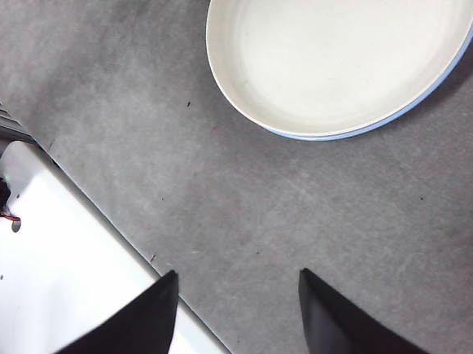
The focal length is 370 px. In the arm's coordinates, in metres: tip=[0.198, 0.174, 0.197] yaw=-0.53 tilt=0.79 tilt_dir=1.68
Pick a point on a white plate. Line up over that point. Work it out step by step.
White plate: at (314, 69)
Going straight down, the gripper lands at: (357, 284)
Error right in the image ≈ -0.018 m
Error up in the image ≈ 0.170 m
Image right, in the arm's axes = (cos(yaw), sin(yaw)) = (cos(-0.53), sin(-0.53)) = (0.863, -0.506)
Image up, in the arm's axes = (-sin(yaw), cos(yaw)) = (0.506, 0.863)
Move = error right * image right + error up * image up = -0.018 * (0.863, -0.506) + 0.170 * (0.506, 0.863) = (0.070, 0.156) m
Goal = tip + move = (0.198, 0.174) + (0.070, 0.156) = (0.268, 0.330) m
Distance to move = sqrt(0.070^2 + 0.156^2) = 0.171 m
Lined up before the move (within 0.02 m)? 0.171 >= 0.02, so no
